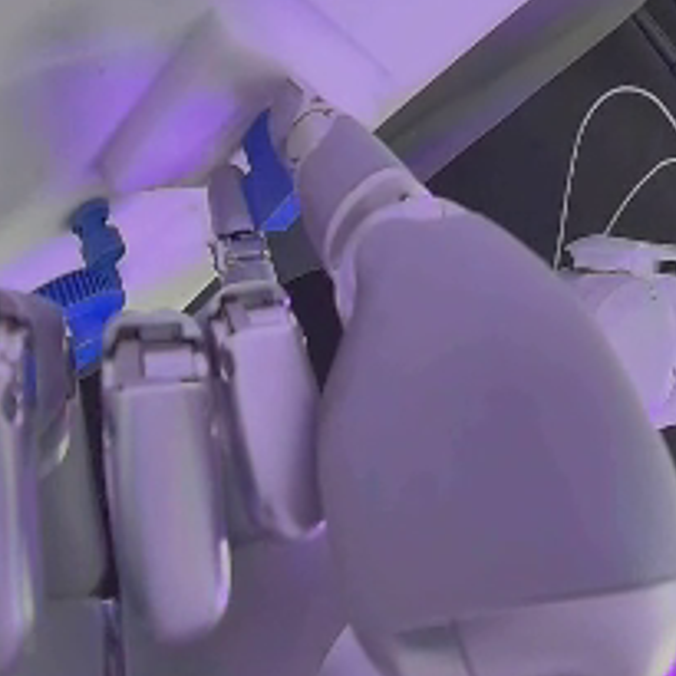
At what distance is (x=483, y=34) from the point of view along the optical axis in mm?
191

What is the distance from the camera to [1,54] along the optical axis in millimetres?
58

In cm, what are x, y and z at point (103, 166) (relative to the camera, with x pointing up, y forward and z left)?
(3.6, 11.0, 6.5)

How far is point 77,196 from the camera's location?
0.380ft

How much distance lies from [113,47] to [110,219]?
73mm

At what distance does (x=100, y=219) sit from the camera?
127 mm

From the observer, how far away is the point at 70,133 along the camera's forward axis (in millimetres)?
91

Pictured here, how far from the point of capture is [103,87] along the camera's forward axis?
8.6 centimetres

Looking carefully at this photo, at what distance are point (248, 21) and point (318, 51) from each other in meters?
0.036

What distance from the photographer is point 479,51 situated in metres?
0.229

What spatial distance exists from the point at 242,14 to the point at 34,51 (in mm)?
49

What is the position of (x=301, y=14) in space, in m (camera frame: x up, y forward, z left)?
(0.069, 0.106, 0.010)

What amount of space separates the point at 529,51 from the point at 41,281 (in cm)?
35.1

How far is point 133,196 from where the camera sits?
0.139 meters

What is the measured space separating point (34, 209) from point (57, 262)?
0.038m

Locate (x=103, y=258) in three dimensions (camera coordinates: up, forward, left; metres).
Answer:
(0.018, 0.127, 0.073)

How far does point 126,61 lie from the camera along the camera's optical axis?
0.084 metres
